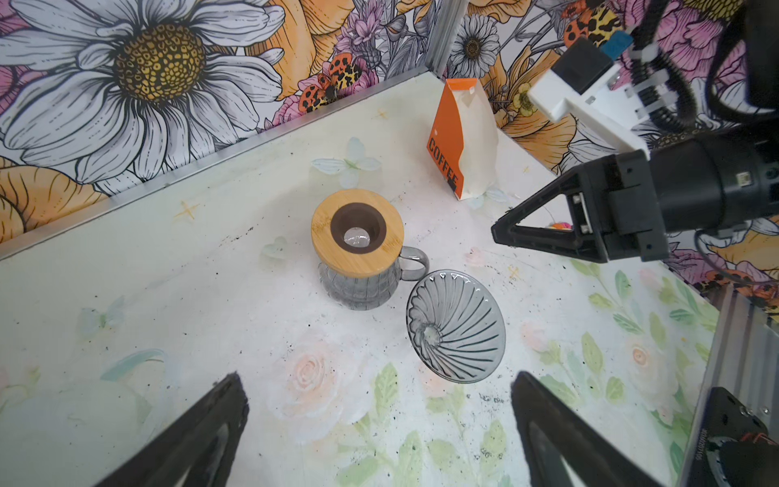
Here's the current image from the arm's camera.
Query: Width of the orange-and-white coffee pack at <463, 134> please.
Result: 11.7 centimeters.
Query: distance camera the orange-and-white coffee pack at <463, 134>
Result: 41.1 centimeters.
